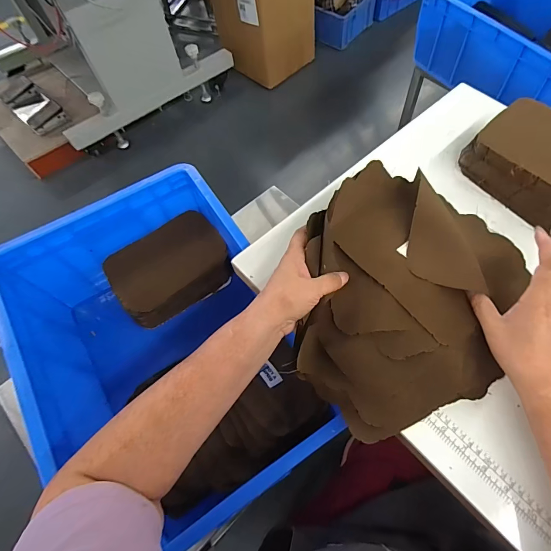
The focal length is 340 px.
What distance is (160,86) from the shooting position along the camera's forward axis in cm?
155.7

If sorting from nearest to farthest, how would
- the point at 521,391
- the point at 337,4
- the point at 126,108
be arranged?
the point at 521,391, the point at 126,108, the point at 337,4

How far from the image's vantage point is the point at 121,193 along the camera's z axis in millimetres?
612

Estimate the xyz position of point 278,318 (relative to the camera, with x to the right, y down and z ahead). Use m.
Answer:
(0.006, 0.044, 0.347)

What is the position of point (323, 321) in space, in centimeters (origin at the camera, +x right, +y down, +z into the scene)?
(5.7, 5.4, 39.0)

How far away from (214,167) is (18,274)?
147.6cm

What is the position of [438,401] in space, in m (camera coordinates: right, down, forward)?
(0.176, 0.135, 0.347)

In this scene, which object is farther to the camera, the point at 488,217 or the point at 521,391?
the point at 488,217

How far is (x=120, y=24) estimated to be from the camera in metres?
1.256

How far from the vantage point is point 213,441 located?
570 mm

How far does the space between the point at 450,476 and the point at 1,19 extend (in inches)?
88.61

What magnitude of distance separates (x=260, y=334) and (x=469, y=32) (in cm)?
99.6

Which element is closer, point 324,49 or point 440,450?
point 440,450

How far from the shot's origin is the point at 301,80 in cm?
187.0

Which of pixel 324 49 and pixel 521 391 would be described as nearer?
pixel 521 391

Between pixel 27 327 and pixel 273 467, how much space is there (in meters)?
0.422

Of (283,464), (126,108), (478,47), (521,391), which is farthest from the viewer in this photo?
(126,108)

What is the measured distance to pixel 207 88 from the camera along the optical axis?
1738 mm

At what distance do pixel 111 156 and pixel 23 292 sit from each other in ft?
4.061

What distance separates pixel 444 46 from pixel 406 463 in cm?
105.8

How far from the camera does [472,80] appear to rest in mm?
906

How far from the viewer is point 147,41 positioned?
1380 mm

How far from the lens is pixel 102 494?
0.294 metres
